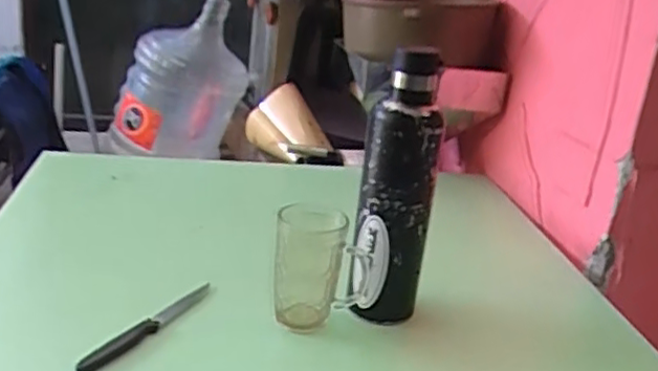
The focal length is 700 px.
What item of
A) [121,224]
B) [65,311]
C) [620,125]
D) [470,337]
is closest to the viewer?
[470,337]

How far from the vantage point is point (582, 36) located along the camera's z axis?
1112mm

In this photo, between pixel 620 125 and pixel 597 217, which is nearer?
pixel 620 125

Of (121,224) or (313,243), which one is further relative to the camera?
(121,224)

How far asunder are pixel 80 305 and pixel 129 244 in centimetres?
22.8

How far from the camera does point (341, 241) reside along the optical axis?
29.31 inches

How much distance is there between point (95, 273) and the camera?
130.6cm

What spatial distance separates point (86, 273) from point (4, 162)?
0.409 meters

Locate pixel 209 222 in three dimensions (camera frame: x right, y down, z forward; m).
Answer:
(-0.210, 0.065, 1.228)

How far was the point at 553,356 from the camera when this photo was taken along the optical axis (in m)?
0.783

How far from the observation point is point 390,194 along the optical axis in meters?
0.737

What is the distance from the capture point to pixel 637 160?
0.915 m

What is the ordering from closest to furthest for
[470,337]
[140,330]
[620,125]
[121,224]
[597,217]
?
[140,330]
[470,337]
[620,125]
[597,217]
[121,224]

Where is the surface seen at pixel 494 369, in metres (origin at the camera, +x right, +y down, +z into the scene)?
(0.183, 0.204, 0.779)

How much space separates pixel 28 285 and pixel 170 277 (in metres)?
0.329

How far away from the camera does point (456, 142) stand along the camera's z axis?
4.262 ft

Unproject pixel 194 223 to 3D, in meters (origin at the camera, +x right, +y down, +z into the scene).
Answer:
(-0.233, 0.066, 1.214)

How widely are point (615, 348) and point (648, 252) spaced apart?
0.886 ft

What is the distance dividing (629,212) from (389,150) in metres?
0.418

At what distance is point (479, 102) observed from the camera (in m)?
1.271

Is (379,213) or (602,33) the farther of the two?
(602,33)

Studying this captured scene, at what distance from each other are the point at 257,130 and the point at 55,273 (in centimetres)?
47.2

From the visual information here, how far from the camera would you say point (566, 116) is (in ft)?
3.881
